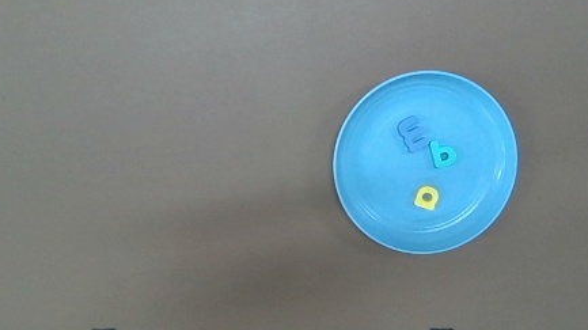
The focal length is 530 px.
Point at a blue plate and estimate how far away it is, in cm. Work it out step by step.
Position in the image: (427, 152)
Edges: (359, 228), (491, 96)
Apparent span = √((491 − 359)² + (228 − 96)²) = 187 px
Physical span ≈ 19.7 cm
Distance = focal length × physical span / apparent span = 530 × 19.7 / 187 = 55.8 cm
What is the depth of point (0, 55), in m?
0.546
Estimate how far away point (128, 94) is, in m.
0.557
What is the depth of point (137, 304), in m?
0.586
